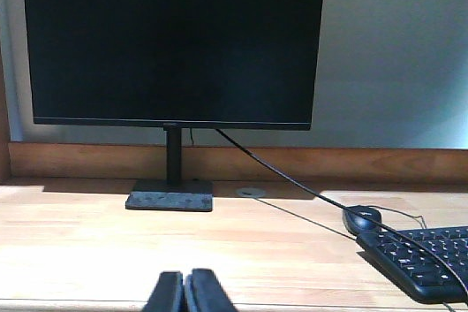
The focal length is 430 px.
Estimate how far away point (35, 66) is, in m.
0.812
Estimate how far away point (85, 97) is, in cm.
83.3
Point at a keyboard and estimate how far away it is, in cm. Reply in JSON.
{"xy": [424, 261], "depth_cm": 61.1}
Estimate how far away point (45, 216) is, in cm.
81.4
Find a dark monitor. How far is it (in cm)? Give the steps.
Position in the image: (172, 57)
Edges: (32, 91), (313, 91)
Span in pixels = 313 - 32 = 281 px
Physical span ≈ 52.9 cm
Depth = focal length · physical span / span in pixels = 430 · 52.9 / 281 = 81.0 cm
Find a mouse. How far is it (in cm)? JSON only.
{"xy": [362, 218], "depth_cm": 75.9}
